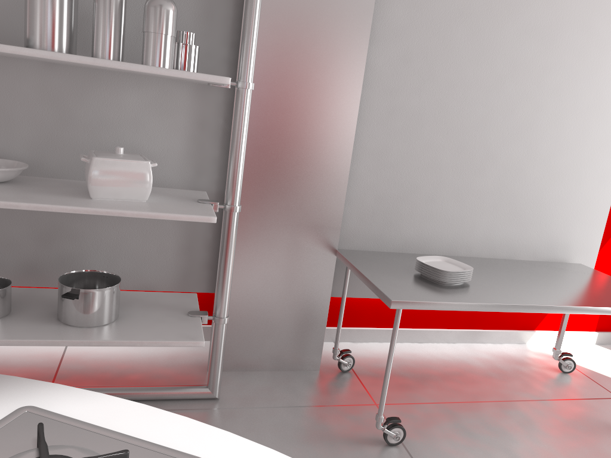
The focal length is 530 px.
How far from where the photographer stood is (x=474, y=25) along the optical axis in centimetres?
267

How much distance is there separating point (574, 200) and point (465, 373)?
119 cm

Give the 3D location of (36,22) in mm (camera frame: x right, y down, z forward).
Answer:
(-915, -702, 1801)

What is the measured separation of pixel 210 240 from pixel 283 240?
354 mm

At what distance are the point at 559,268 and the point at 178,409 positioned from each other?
2.16m

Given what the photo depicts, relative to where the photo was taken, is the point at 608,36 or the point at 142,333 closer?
the point at 142,333

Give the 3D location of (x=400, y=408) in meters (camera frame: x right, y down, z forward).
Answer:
(0.46, 0.88, 2.60)

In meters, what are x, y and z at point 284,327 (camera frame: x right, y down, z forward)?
(-0.11, 0.51, 2.74)

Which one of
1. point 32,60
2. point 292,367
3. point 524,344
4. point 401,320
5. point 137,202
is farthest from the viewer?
point 524,344

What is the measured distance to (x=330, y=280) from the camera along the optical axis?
2.74m

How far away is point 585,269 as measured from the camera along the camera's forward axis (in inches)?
118

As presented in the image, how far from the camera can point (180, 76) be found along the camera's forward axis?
1.83m

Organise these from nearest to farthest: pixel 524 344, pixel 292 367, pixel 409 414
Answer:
pixel 409 414 < pixel 292 367 < pixel 524 344

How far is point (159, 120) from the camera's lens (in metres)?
2.40

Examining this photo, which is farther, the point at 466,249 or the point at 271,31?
the point at 466,249

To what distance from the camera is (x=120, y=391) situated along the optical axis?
232 cm

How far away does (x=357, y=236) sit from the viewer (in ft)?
9.16

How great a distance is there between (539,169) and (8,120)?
268cm

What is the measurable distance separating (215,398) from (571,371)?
2192 mm

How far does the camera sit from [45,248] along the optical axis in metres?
2.41

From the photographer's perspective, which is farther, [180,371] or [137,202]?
[180,371]

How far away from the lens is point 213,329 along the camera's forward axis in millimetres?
2370

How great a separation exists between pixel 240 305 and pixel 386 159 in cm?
105
